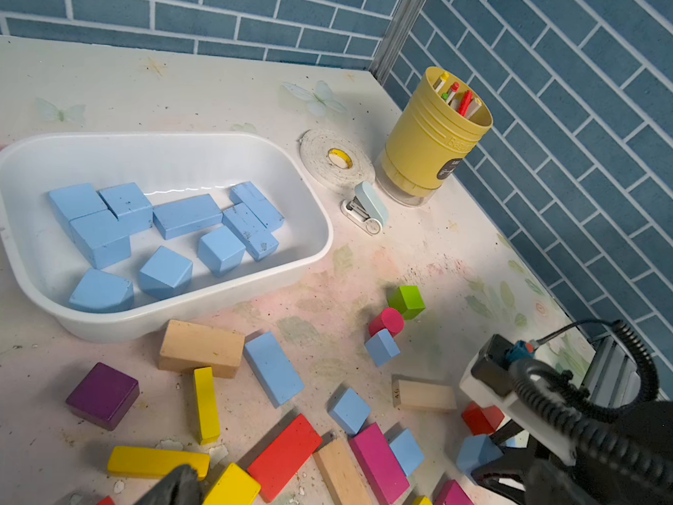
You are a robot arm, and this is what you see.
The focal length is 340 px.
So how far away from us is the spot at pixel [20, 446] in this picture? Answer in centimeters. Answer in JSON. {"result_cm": 22.4}
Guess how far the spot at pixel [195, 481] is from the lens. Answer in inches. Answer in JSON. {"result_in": 3.7}
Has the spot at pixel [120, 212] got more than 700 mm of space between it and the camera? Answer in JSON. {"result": false}
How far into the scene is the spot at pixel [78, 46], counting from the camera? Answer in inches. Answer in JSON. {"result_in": 17.6}
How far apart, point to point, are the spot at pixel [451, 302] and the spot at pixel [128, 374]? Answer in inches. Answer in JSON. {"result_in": 15.1}
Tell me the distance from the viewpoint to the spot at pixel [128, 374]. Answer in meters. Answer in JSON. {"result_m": 0.269}
